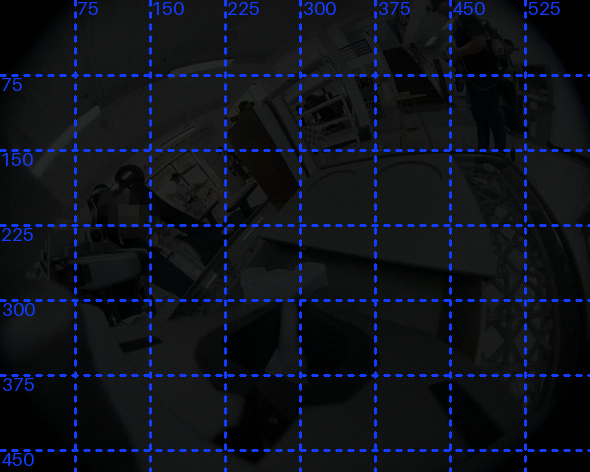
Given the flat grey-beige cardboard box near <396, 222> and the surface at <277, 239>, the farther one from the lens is the surface at <277, 239>.
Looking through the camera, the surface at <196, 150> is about 406 centimetres away.
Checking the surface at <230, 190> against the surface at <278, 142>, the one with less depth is the surface at <278, 142>.
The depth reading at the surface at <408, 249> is 8 centimetres.
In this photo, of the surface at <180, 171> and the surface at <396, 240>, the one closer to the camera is the surface at <396, 240>.
